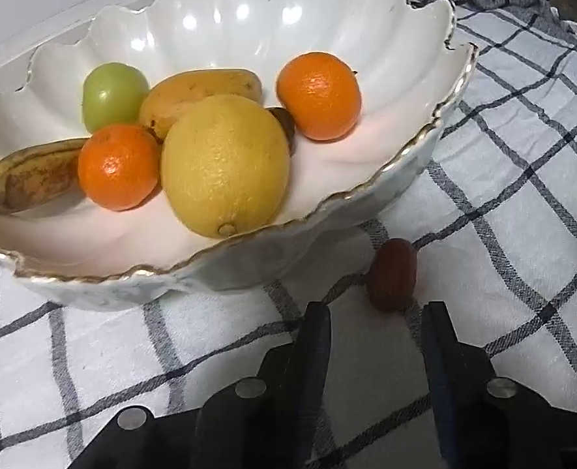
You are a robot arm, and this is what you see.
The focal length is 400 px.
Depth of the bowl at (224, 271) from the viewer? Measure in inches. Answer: 4.3 inches
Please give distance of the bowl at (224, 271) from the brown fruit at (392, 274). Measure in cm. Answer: 6.9 centimetres
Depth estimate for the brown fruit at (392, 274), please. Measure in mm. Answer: 148 millimetres
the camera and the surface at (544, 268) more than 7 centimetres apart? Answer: Yep
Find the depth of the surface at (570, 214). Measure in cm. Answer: 16.8 centimetres
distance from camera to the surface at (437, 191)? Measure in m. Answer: 0.191 metres
